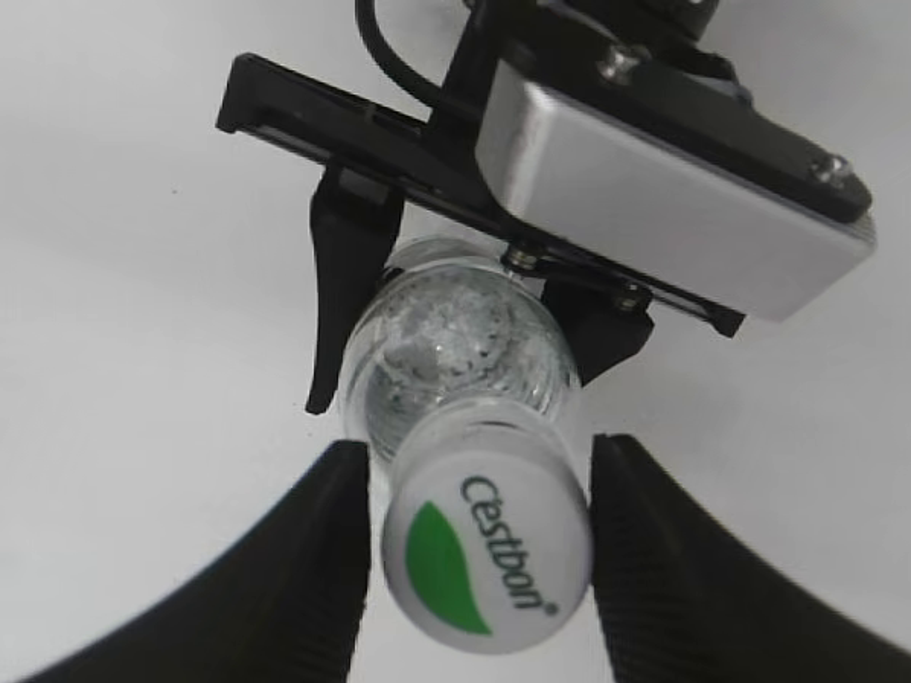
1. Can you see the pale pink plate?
No
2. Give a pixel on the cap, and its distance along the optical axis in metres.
column 485, row 561, 0.107 m
